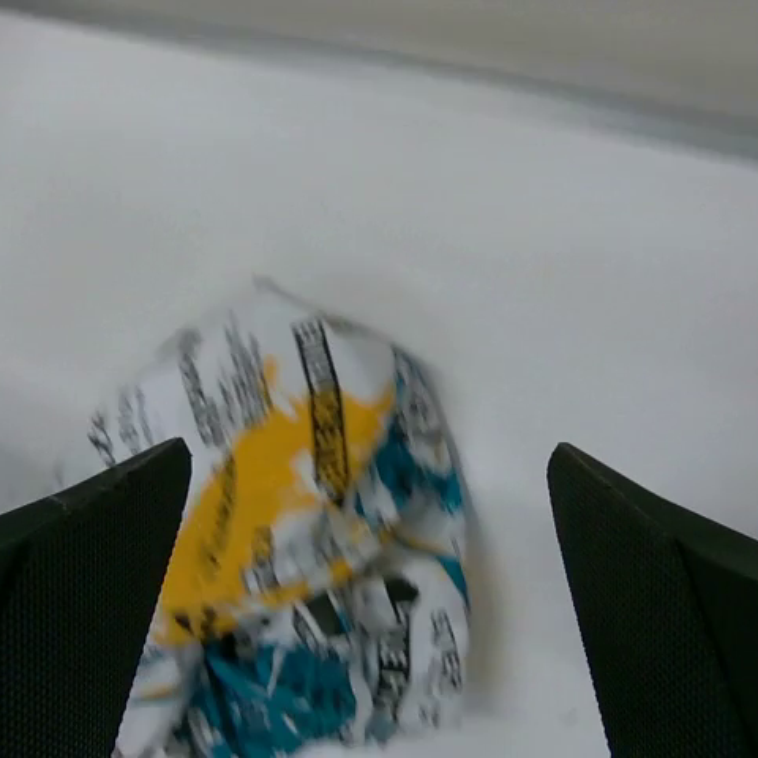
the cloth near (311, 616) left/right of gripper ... Left
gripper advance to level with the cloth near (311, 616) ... 3.9 cm
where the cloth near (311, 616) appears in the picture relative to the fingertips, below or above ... Below
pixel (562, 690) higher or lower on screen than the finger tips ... Lower
